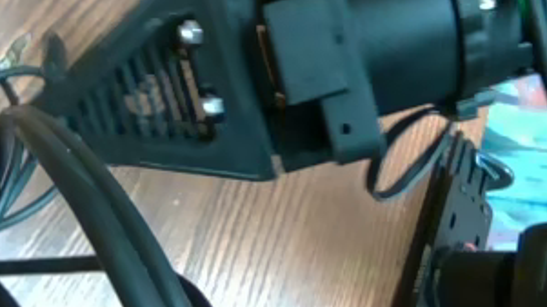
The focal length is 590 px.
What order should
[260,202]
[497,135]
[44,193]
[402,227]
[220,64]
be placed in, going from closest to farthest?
[220,64]
[44,193]
[260,202]
[402,227]
[497,135]

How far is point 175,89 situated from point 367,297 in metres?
0.36

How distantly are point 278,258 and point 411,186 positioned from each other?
0.563ft

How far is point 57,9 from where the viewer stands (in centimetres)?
35.1

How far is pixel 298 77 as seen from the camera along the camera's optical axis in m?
0.15

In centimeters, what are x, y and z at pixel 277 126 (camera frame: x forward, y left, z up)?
(16.8, -0.1, 0.8)

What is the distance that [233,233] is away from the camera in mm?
413

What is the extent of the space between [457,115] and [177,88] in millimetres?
91

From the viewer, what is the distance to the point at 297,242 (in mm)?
450

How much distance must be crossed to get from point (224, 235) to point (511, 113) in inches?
36.37

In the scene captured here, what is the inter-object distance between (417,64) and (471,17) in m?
0.02

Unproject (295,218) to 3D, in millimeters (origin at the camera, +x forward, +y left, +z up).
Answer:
(452, -16, -50)

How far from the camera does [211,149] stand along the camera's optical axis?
0.553ft

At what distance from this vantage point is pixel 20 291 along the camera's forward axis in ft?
1.03

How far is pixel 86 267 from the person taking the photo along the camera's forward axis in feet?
1.12

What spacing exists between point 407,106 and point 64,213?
226 mm

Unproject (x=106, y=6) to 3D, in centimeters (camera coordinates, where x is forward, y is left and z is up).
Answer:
(37.3, 10.7, 9.4)

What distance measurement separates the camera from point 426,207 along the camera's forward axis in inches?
21.70

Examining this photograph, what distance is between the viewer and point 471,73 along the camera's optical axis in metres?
0.18

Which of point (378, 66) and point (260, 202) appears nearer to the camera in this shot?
point (378, 66)

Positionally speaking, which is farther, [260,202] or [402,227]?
[402,227]

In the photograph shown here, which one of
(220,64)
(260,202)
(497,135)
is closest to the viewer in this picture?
(220,64)

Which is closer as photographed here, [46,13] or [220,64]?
[220,64]
